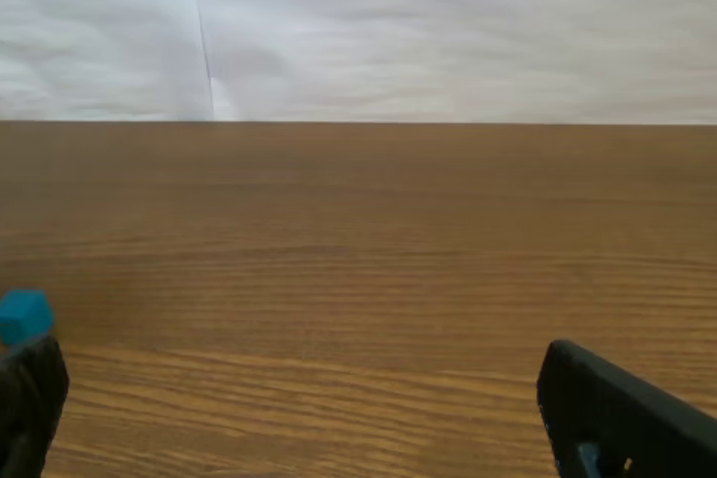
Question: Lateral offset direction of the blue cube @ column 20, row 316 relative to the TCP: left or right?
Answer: left

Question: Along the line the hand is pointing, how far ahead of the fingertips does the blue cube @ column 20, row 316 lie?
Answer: 18.0 centimetres

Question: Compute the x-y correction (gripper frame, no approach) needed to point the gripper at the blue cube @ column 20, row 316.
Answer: 19.0 centimetres to the left, 14.5 centimetres down

